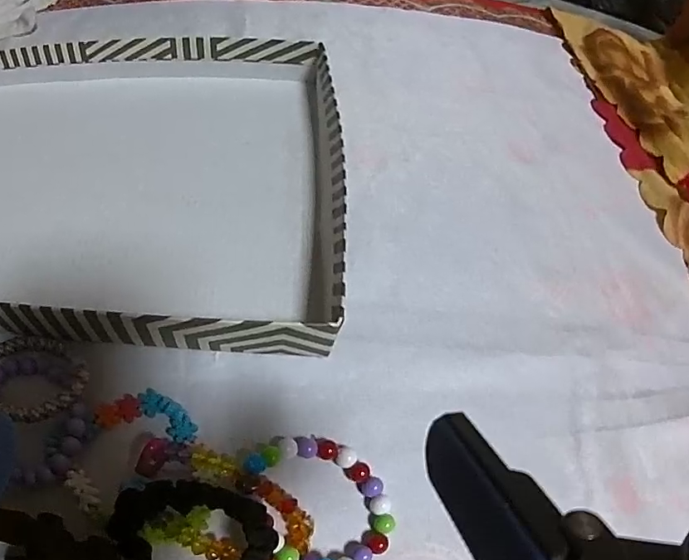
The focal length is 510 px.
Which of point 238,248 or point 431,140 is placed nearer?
point 238,248

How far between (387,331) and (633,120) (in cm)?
35.2

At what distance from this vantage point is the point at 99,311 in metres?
0.202

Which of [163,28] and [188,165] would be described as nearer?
[188,165]

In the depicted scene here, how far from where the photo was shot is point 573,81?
1.457 ft

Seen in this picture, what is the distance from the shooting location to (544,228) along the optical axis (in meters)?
0.324

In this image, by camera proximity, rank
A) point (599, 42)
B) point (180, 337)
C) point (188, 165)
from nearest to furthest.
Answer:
point (180, 337), point (188, 165), point (599, 42)

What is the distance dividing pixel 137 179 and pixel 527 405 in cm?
26.1

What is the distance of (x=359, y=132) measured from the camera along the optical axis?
1.133ft

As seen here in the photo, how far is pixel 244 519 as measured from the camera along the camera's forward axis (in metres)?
0.182

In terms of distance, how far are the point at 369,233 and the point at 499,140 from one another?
14.9cm

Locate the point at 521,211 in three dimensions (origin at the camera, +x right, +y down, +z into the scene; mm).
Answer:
(122, -44, 329)

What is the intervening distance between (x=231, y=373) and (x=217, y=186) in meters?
0.120

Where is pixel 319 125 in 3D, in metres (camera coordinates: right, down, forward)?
(-0.014, -0.103, 0.329)

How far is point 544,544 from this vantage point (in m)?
0.070

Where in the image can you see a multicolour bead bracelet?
[372, 499]

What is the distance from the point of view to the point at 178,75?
1.137 feet

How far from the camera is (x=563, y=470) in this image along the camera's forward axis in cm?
23.7

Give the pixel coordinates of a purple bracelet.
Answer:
(28, 387)
